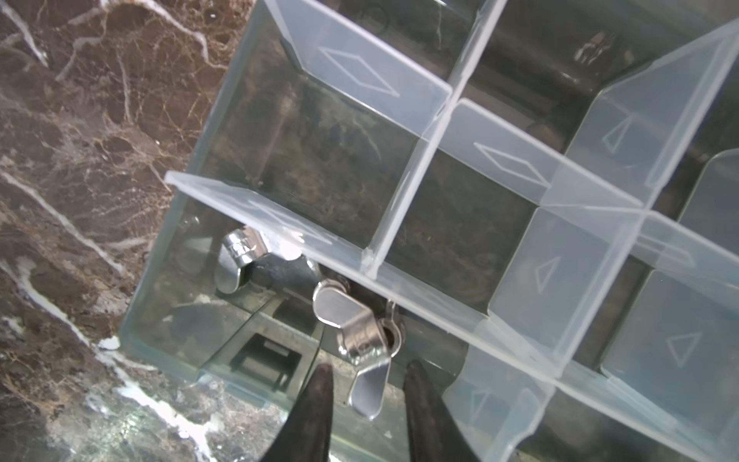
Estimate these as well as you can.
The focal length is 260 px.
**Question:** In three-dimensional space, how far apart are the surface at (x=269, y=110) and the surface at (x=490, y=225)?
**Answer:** 13.4 cm

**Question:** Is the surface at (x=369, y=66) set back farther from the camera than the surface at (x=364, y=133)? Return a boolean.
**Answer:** false

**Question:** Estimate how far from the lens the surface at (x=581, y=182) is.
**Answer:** 9.0 cm

